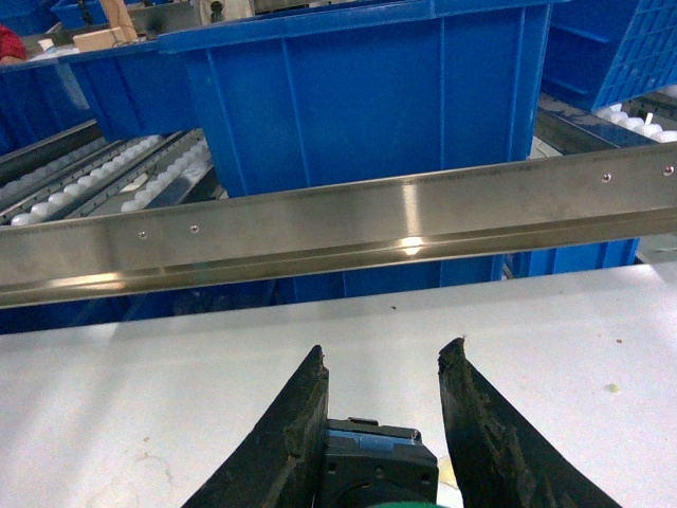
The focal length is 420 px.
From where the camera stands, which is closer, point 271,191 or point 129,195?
point 271,191

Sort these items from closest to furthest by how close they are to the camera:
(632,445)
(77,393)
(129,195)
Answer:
(632,445) < (77,393) < (129,195)

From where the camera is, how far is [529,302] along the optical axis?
496 mm

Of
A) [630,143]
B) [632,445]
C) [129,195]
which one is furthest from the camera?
[129,195]

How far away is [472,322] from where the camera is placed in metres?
0.484

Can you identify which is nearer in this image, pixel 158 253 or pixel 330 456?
pixel 330 456

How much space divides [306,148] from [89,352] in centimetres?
37.9

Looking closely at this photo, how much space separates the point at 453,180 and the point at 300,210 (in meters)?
0.148

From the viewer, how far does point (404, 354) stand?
463 millimetres

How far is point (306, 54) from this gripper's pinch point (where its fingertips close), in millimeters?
333

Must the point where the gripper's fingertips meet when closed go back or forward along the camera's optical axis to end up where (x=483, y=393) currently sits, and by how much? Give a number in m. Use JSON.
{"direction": "back", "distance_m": 0.021}

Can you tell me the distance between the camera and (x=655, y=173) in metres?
0.402

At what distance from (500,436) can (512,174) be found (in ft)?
1.218

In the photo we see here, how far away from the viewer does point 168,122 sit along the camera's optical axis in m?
0.881

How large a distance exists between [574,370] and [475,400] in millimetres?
408

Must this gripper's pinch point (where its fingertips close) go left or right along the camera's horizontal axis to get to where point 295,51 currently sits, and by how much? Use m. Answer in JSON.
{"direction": "left", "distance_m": 0.049}

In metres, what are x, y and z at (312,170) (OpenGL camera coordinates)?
(-0.030, 0.092, -0.425)

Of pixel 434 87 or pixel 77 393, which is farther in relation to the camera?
pixel 77 393

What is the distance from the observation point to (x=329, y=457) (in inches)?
3.60

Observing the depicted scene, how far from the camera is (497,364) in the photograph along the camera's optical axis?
437 millimetres

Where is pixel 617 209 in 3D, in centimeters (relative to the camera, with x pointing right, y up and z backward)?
(27.5, 5.4, -42.3)

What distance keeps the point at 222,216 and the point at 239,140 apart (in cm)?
7.6

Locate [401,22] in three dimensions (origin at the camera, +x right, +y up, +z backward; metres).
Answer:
(0.048, 0.199, -0.349)

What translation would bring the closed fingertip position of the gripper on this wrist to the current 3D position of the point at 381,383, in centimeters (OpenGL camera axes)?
(3.0, -10.2, -33.7)

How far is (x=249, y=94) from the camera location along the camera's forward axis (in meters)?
0.382

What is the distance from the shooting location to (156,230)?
43.3 cm

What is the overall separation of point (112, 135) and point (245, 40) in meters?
0.690
